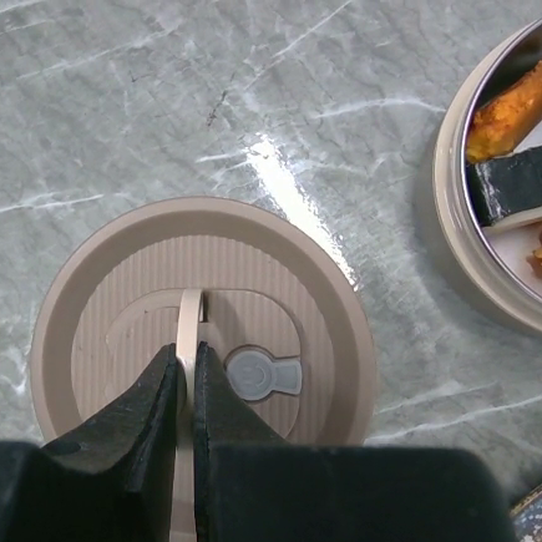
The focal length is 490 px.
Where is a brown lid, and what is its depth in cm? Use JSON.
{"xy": [285, 324], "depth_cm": 16.3}
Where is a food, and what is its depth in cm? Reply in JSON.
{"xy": [507, 118], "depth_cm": 15.1}
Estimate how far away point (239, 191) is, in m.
0.224
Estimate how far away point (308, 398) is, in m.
0.161
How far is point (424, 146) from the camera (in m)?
0.210
